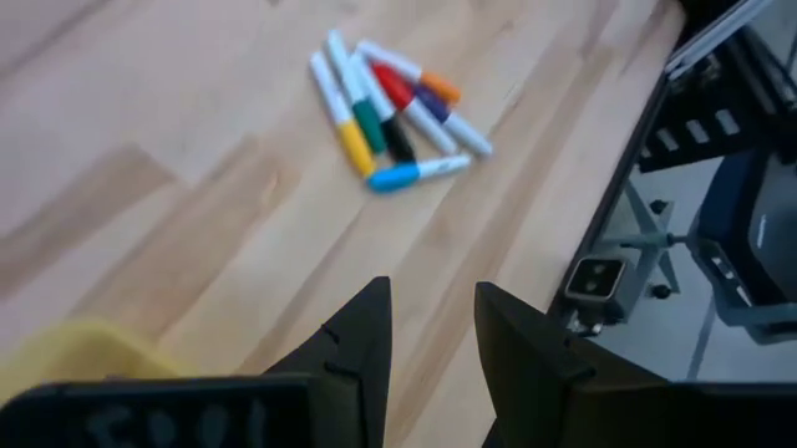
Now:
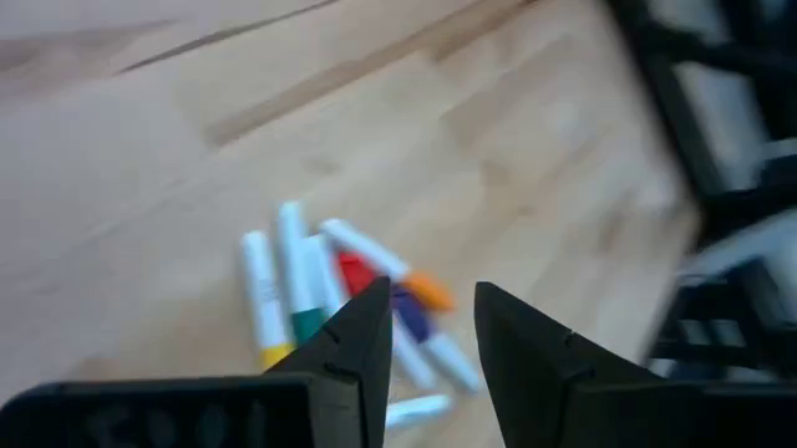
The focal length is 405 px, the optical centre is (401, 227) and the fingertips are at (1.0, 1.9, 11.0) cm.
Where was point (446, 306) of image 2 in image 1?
[457, 97]
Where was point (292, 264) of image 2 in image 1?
[344, 73]
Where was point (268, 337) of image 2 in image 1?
[340, 117]
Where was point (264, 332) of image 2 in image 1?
[337, 114]
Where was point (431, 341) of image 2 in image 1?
[449, 119]
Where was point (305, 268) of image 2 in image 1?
[353, 75]
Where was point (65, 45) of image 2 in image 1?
out of view
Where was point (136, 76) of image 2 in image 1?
out of view
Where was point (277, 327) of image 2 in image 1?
[344, 111]
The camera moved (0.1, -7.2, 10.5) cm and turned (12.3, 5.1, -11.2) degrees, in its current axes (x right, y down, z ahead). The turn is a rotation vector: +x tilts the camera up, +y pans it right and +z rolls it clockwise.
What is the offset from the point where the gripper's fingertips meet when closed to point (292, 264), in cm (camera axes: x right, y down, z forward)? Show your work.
Match in image 1: (344, 73)
Lens distortion: small
With the camera's turn undone = (344, 73) rotated by (-12.3, -5.1, 11.2) degrees = (333, 154)
Disparity in y = 154 - 264 = -110 px
Pixels from centre = 154 - 227 = -73 px
Depth = (focal length * move down - pixels from centre * move ahead) / disparity = (405 * (-7.2) - (-73) * 10.5) / (-110) = (-2916 - (-766.5)) / (-110) = -2149.5 / (-110) = 19.5 cm
Right of the camera = (x - centre x) * depth / focal length = (292 - 401) * 19.5 / 405 = -5.2 cm
Down from the camera = (y - centre y) * depth / focal length = (264 - 227) * 19.5 / 405 = 1.8 cm
Offset = (right, down, depth) - fingertips = (-5.2, 1.8, 19.5) - (1.0, 1.9, 11.0) = (-6.2, -0.1, 8.5) cm
Between the fingers? no
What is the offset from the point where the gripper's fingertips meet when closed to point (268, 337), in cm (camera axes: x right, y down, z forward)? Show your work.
Match in image 1: (340, 117)
Lens distortion: small
With the camera's turn undone = (340, 117) rotated by (-12.3, -5.1, 11.2) degrees = (319, 192)
Disparity in y = 192 - 337 = -145 px
Pixels from centre = 192 - 227 = -35 px
Depth = (focal length * move down - pixels from centre * move ahead) / disparity = (405 * (-7.2) - (-35) * 10.5) / (-145) = (-2916 - (-367.5)) / (-145) = -2548.5 / (-145) = 17.6 cm
Right of the camera = (x - centre x) * depth / focal length = (268 - 401) * 17.6 / 405 = -5.8 cm
Down from the camera = (y - centre y) * depth / focal length = (337 - 227) * 17.6 / 405 = 4.8 cm
Offset = (right, down, depth) - fingertips = (-5.8, 4.8, 17.6) - (1.0, 1.9, 11.0) = (-6.8, 2.9, 6.6) cm
Between the fingers? no
